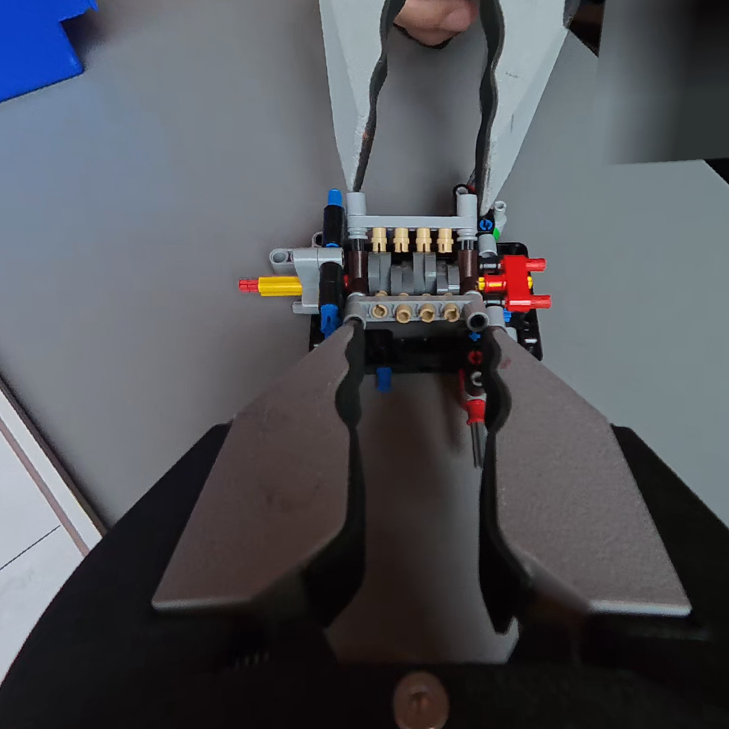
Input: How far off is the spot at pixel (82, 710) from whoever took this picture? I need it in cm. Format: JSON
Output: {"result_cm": 5.7}
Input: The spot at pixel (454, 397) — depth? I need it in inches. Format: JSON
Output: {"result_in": 7.1}
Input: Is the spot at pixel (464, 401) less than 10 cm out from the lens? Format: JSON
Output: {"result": false}
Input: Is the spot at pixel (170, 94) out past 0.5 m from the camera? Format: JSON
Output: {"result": false}
